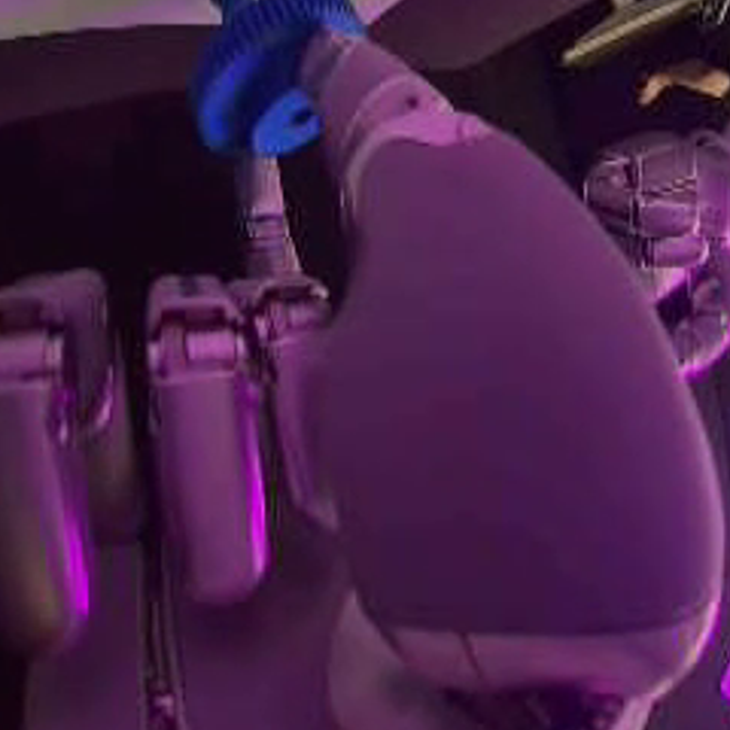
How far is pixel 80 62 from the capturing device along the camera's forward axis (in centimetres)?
15.6

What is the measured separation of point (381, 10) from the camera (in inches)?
10.01

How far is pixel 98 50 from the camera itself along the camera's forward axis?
0.157 metres

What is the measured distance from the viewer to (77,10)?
0.360 ft

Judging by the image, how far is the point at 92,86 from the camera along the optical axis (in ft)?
0.595
